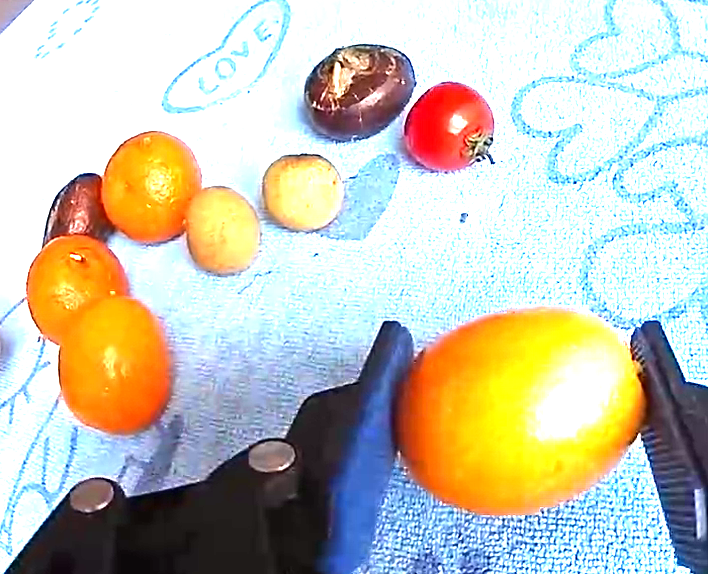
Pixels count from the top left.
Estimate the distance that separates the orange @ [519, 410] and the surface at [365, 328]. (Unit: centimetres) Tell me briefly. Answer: Roughly 8.7 centimeters.
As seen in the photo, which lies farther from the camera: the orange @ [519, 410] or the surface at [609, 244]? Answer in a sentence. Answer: The surface at [609, 244] is further.
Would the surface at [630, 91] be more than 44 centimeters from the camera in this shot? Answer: no
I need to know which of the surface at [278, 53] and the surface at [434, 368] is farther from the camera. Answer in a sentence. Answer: The surface at [278, 53] is more distant.
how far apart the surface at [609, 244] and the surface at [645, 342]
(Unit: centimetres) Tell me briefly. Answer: Around 6.6 centimeters, point to point.
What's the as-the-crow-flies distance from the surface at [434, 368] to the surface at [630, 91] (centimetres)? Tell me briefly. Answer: 14.0 centimeters
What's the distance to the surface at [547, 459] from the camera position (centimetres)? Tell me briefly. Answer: Somewhere near 9.3 centimeters.
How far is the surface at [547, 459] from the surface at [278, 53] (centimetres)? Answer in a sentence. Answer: That's roughly 23.4 centimeters.
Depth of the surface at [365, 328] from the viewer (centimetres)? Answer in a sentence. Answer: The depth is 17.8 centimeters.
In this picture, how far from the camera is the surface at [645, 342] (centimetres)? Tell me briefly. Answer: Maybe 10.2 centimeters.
